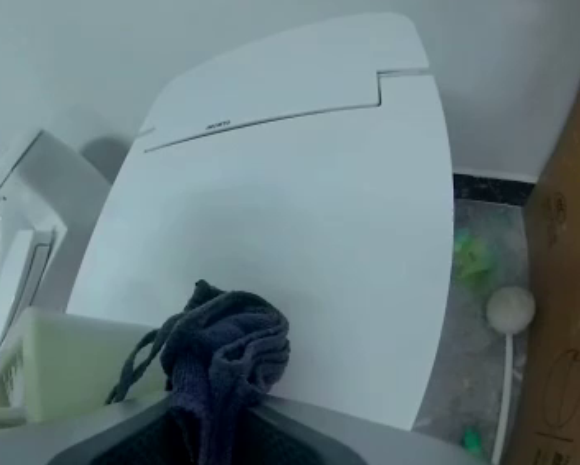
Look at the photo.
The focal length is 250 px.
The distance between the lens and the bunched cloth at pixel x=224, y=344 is 3.6 in.
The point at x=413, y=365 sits 4.7 in from the camera.
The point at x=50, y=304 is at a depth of 19.3 in.
